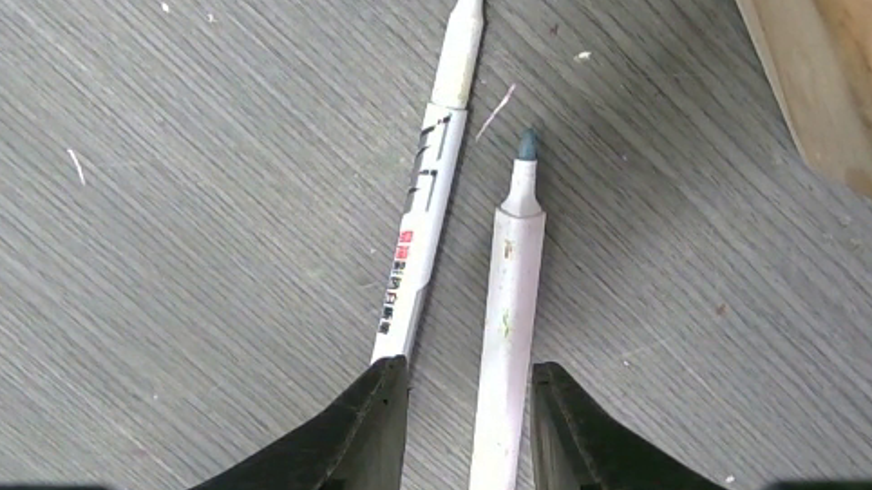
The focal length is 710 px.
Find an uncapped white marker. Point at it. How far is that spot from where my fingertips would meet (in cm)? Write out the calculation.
Where the fingertips would meet: at (466, 375), depth ≈ 14.9 cm
Uncapped white marker: at (500, 337), depth ≈ 18.7 cm
Forward = object depth − fingertip depth = 18.7 − 14.9 = 3.8 cm
Right of the fingertips ≈ 0.8 cm
Down from the fingertips ≈ -0.6 cm
Straight-line distance = √(forward² + right² + down²) = √(3.8² + 0.8² + (-0.6)²) = 3.9 cm
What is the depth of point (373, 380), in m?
0.128
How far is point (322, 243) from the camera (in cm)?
19.1
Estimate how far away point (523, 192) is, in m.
0.173
